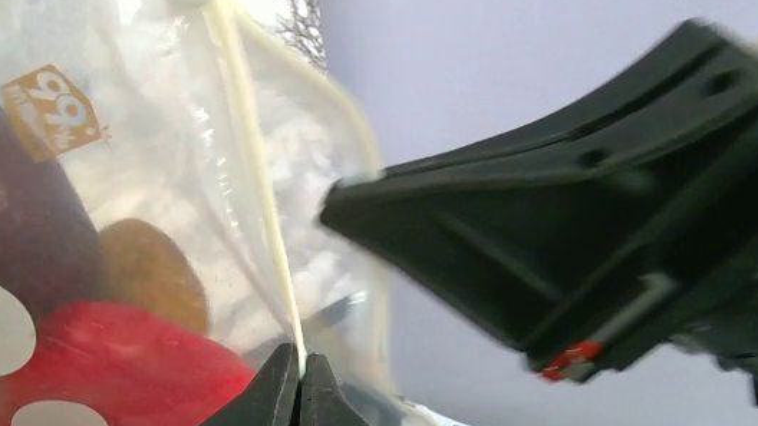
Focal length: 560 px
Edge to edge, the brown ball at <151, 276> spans 1.7 centimetres.
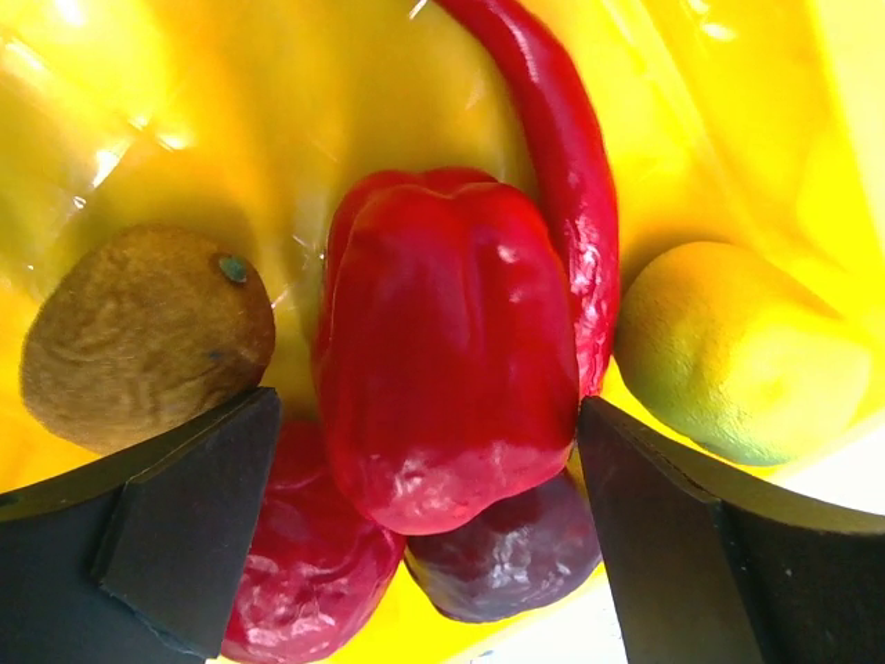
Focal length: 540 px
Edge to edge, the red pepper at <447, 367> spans 6.3 centimetres.
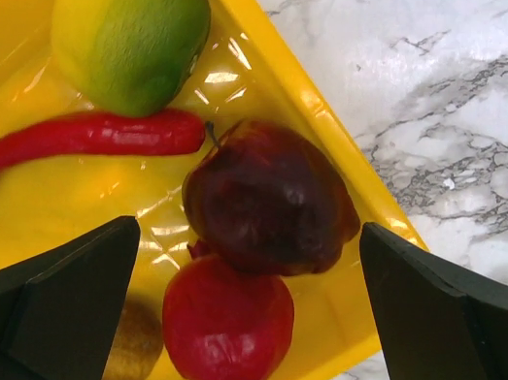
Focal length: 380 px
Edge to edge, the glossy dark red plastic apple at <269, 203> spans 8.0 centimetres.
